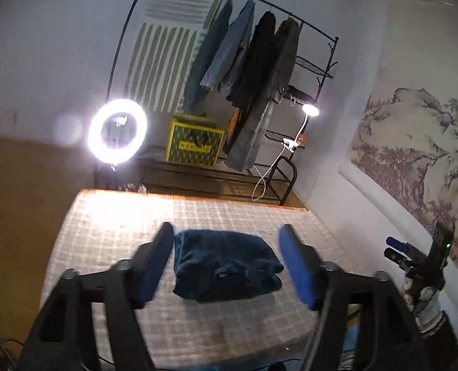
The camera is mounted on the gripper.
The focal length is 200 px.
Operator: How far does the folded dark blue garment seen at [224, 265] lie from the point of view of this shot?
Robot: 21.2 in.
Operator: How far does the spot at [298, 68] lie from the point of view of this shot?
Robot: 62.5 in.
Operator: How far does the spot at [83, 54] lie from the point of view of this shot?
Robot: 34.0 in.
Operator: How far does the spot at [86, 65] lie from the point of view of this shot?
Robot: 36.1 in.
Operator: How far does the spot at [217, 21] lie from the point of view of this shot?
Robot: 30.4 in.
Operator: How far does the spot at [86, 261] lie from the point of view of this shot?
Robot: 18.3 in.
